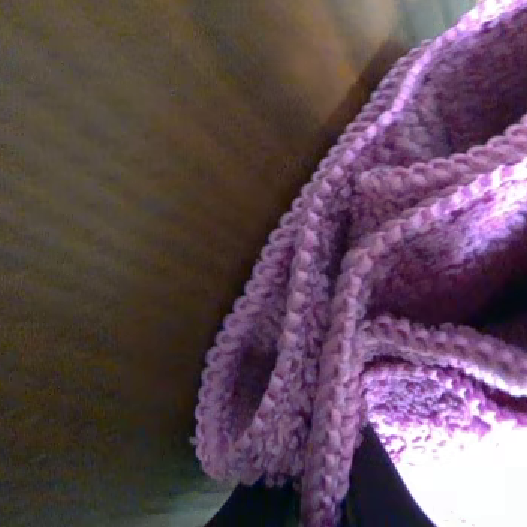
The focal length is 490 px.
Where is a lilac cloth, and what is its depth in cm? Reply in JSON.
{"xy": [487, 267], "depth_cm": 8.4}
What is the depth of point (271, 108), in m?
0.07
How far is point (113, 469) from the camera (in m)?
0.07
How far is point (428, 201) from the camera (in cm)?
7.2
